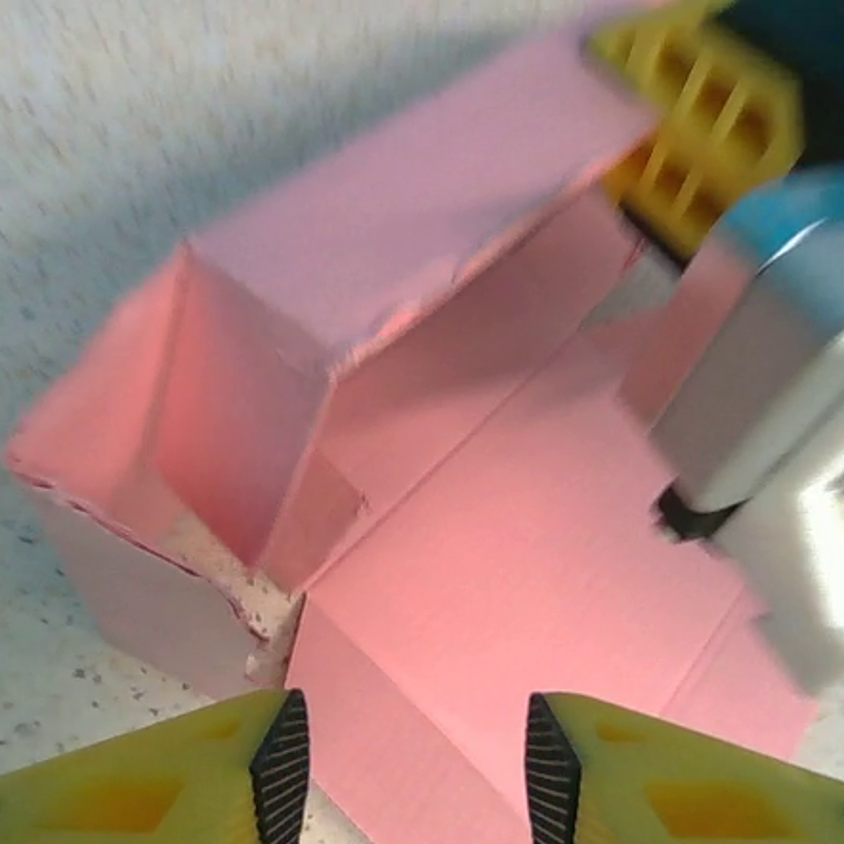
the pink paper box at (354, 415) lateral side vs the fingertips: left
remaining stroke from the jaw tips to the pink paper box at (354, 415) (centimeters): 14.5
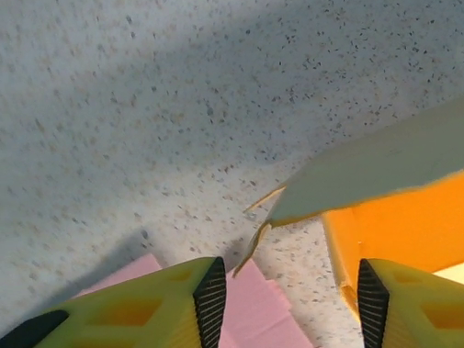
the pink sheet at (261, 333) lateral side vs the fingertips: left
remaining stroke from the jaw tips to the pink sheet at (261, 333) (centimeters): 6.4
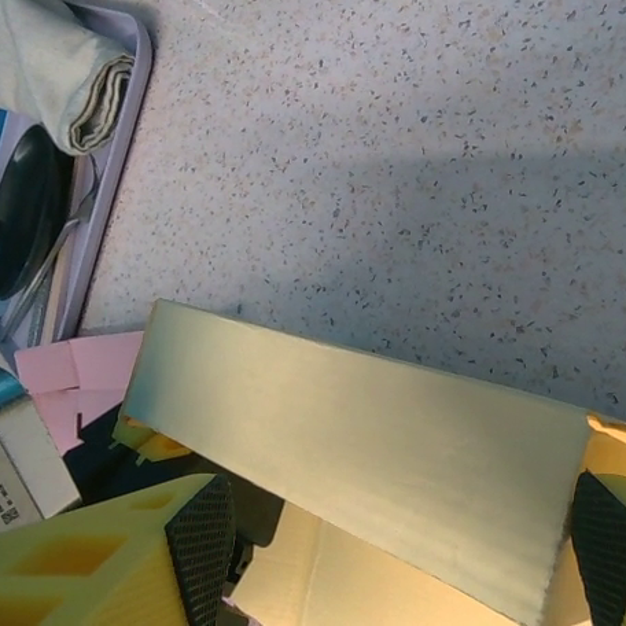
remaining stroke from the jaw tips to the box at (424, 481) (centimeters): 1.5
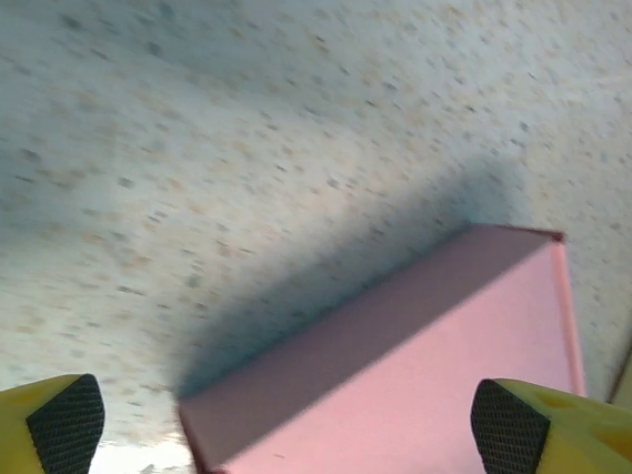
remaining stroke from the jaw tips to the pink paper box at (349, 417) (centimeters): 2.7
